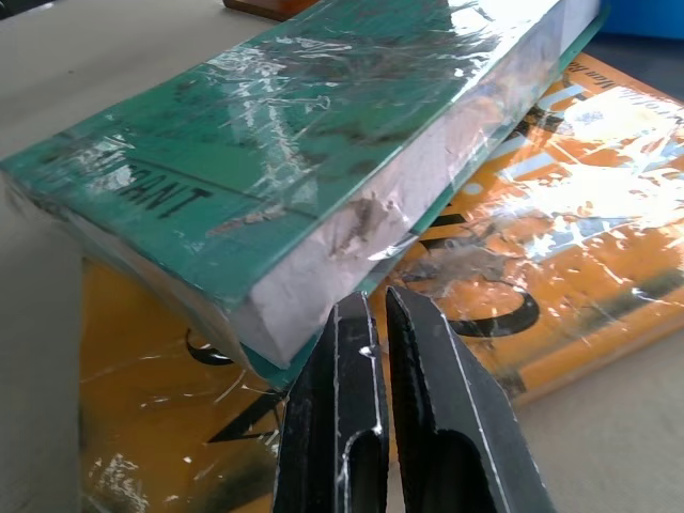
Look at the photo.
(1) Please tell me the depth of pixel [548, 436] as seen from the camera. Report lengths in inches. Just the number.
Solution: 4.1
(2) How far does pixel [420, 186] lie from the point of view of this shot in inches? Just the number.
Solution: 5.0
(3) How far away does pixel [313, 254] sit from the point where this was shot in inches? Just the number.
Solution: 3.9
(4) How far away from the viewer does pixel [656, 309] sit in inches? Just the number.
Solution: 4.1
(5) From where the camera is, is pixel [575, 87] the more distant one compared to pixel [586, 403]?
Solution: yep
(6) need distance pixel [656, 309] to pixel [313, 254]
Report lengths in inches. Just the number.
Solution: 3.5
